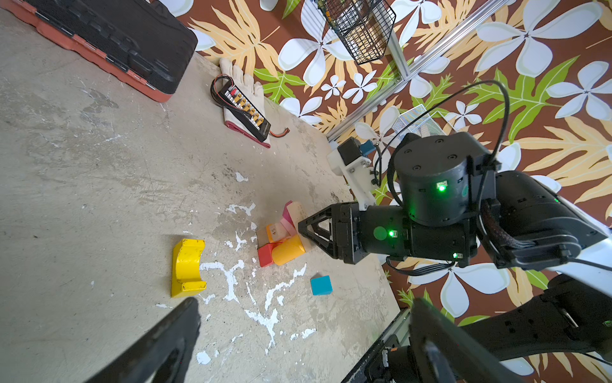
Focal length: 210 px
* **closer to viewer the surface at (134, 158) vs the surface at (491, 65):** surface at (134, 158)
* **closer to viewer the surface at (234, 247) vs the surface at (367, 42):** surface at (234, 247)
* **closer to viewer the surface at (343, 337) vs the surface at (250, 295):** surface at (250, 295)
* **the surface at (242, 286) distance from lens (millimeters):** 324
* **Distance (the surface at (234, 247), the surface at (134, 158)) (millimeters):** 182
